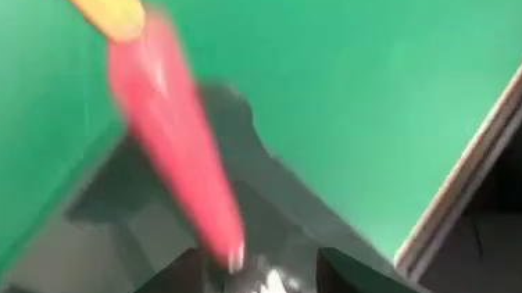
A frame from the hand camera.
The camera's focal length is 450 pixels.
Quick one: lateral offset from the jaws to the pink handle located at column 150, row 79?
Answer: Left by 4.1 cm.
How far should I advance the hand so its fingertips are level with the pink handle located at column 150, row 79?
Answer: Around 10.2 cm.
Is it an upward or downward move in the gripper's image to point at the pink handle located at column 150, row 79?
Answer: Up.
